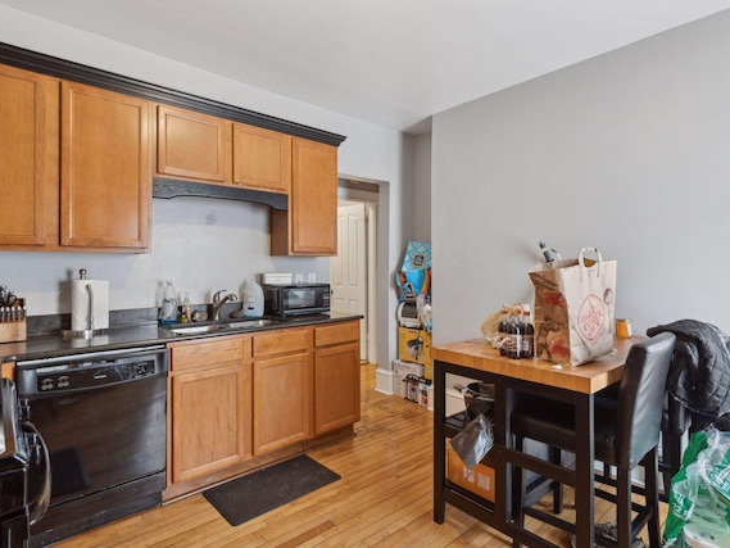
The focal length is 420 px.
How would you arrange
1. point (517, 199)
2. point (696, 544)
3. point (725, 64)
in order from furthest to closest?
point (517, 199) → point (725, 64) → point (696, 544)

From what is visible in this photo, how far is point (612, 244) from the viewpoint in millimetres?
2690

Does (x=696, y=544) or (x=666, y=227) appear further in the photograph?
(x=666, y=227)

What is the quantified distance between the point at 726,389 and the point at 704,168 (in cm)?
128

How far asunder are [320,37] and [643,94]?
2.03 m

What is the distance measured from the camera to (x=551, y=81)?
3.01 metres

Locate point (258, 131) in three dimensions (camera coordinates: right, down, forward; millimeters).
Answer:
(-770, -1032, 3025)

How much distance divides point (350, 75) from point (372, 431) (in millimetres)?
2783

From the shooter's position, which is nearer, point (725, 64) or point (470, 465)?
point (470, 465)

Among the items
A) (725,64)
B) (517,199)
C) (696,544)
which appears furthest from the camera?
(517,199)

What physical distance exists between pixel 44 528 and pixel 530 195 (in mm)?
3495

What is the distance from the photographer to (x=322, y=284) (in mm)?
3455

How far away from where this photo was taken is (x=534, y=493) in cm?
207

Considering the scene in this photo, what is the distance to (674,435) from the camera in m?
2.09

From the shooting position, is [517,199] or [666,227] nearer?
[666,227]

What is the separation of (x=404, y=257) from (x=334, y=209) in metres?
1.17

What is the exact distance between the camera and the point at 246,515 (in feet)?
7.48

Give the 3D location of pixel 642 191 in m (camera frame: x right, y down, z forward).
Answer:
(1.72, -0.51, 2.56)

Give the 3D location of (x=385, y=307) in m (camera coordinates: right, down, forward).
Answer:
(0.22, 0.35, 4.38)

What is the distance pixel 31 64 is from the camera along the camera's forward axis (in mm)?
2165

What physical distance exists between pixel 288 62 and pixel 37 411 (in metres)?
2.51

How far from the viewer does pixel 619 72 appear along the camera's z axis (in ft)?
8.73

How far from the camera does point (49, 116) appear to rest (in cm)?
223
